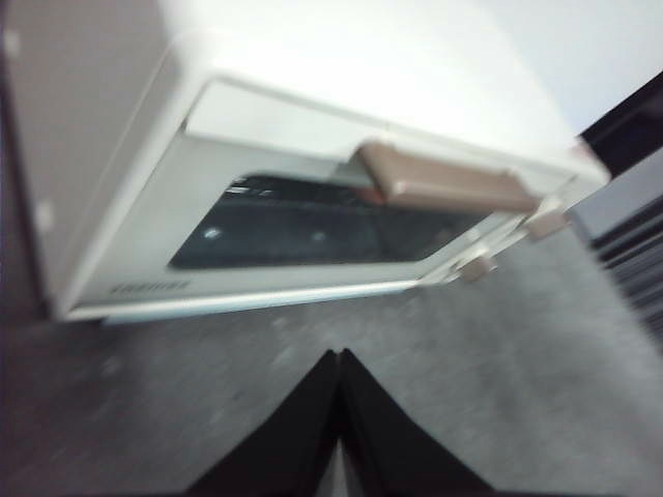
- the oven at (312, 62) axial distance ahead of gripper (cm): 7.3
- the oven at (312, 62) left-right offset from the jaws (cm): left: 1.0
